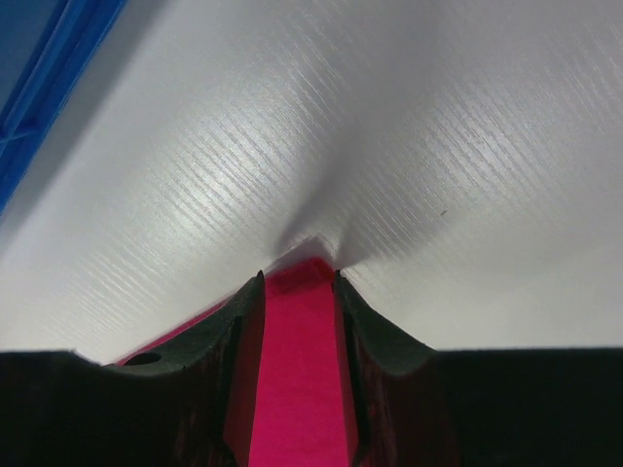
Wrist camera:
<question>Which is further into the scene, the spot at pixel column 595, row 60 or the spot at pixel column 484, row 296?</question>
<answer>the spot at pixel column 484, row 296</answer>
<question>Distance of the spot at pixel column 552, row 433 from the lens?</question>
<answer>3.0cm</answer>
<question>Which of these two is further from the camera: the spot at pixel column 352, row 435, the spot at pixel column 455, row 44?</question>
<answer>the spot at pixel column 455, row 44</answer>
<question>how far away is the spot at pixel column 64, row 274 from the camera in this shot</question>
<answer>17.8cm</answer>
